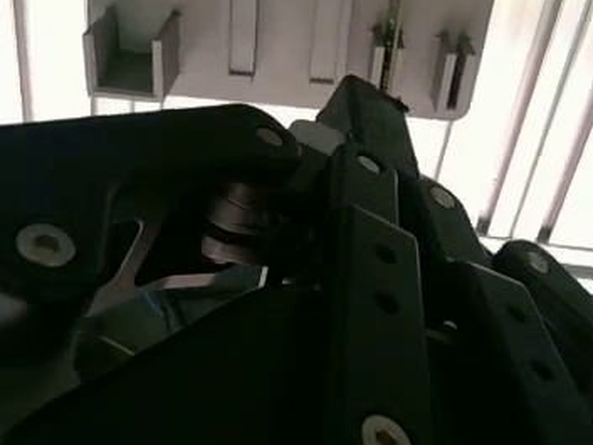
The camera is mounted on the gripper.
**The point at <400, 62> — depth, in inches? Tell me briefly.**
The point at <400, 62> lies at roughly 13.2 inches from the camera.

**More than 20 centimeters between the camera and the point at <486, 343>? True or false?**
false

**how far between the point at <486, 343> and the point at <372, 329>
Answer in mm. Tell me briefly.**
Measured in 3D, the distance from the point at <486, 343> to the point at <372, 329> is 20 millimeters.

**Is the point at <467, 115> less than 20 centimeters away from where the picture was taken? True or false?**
false

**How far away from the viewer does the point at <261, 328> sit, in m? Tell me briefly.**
Seen from the camera, the point at <261, 328> lies at a depth of 0.084 meters.

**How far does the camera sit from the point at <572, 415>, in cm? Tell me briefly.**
From the viewpoint of this photo, the point at <572, 415> is 8.2 centimeters away.

